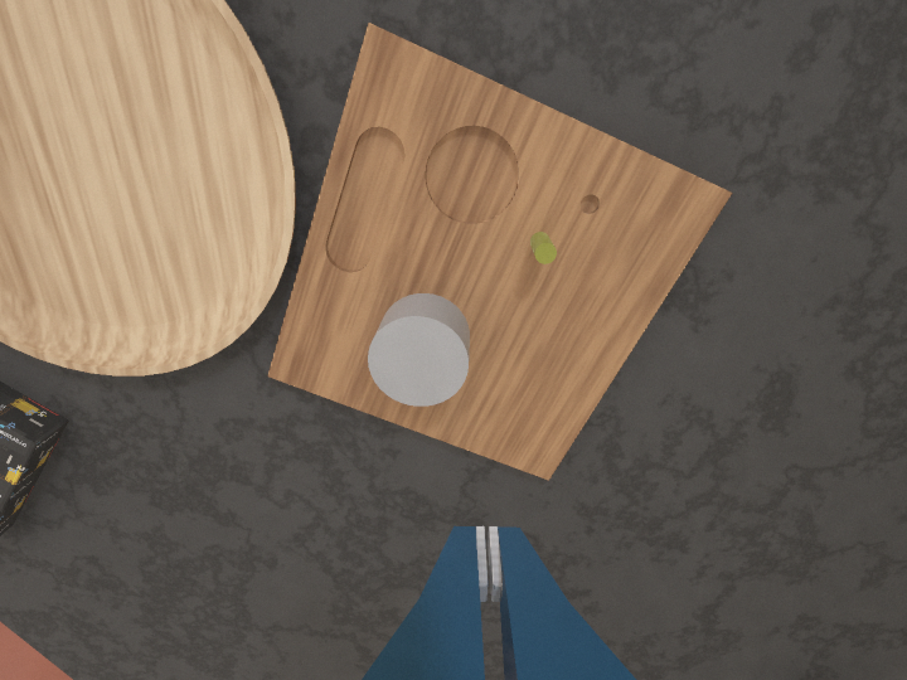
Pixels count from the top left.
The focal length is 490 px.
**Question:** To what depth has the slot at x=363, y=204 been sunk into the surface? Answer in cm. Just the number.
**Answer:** 0.4

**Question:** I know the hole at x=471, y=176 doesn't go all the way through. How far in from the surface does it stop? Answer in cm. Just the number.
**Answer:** 0.4

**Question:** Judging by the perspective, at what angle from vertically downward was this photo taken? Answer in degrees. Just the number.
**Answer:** 25

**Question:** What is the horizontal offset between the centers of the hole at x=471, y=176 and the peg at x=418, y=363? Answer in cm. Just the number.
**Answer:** 9.0

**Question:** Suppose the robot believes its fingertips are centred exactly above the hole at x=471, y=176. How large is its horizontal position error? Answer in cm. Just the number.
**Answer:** 7.4

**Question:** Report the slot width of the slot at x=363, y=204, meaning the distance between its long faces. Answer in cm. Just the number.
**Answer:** 2.5

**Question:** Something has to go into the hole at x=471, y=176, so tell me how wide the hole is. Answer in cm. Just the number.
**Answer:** 4.6

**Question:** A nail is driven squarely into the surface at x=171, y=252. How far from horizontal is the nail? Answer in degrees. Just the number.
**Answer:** 90

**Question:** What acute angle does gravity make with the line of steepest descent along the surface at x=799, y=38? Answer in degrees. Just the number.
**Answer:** 90

